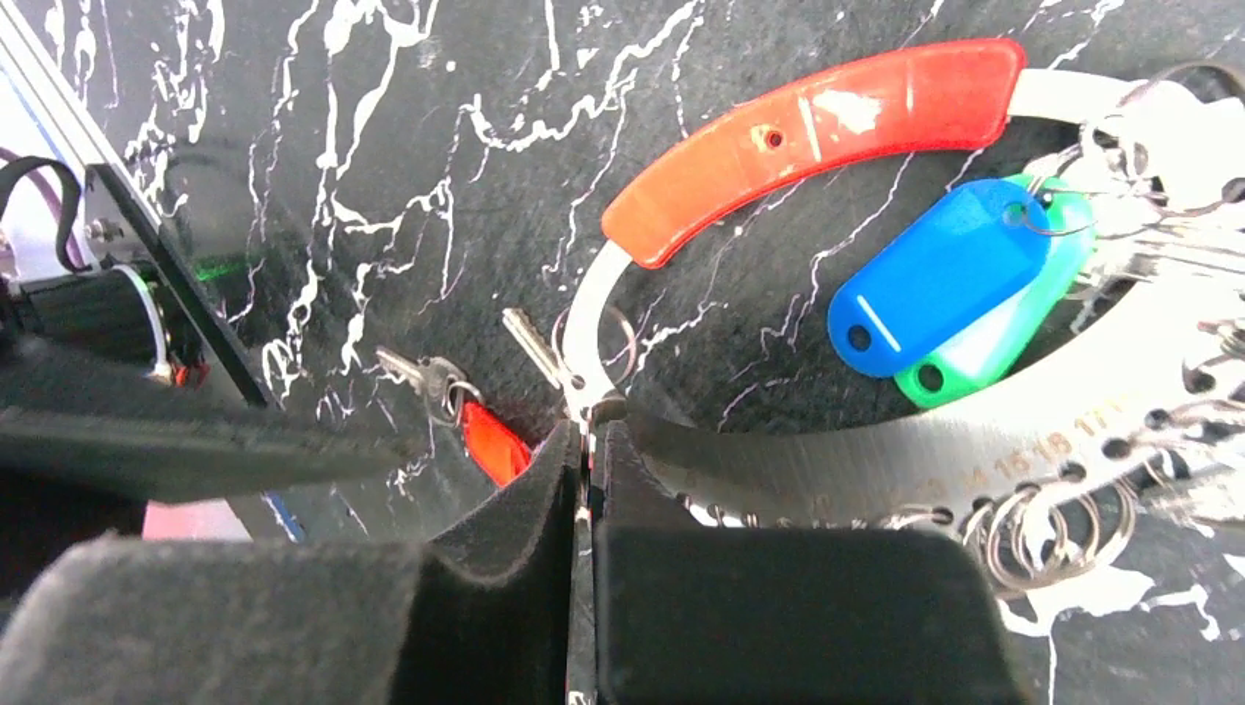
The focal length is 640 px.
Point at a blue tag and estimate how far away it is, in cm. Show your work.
Pixel: (966, 256)
Opposite edges: (836, 347), (1037, 203)
Size in the image = sqrt((1037 - 836)^2 + (347 - 203)^2) = 247 px
True size: about 4.5 cm
Depth = focal length * true size / size in the image = 640 * 4.5 / 247 = 11.7 cm
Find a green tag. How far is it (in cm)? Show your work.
Pixel: (971, 360)
Opposite edges: (922, 407), (1091, 214)
Size in the image = sqrt((1091 - 922)^2 + (407 - 214)^2) = 257 px
True size: about 4.6 cm
Depth = focal length * true size / size in the image = 640 * 4.6 / 257 = 11.5 cm
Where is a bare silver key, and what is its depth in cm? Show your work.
Pixel: (516, 322)
Opposite edges: (506, 308), (558, 377)
Size in the image = sqrt((558 - 506)^2 + (377 - 308)^2) = 86 px
True size: about 2.7 cm
Depth = focal length * true size / size in the image = 640 * 2.7 / 86 = 20.1 cm
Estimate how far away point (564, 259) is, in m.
0.185
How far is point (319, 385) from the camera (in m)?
0.291
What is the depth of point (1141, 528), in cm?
11.9
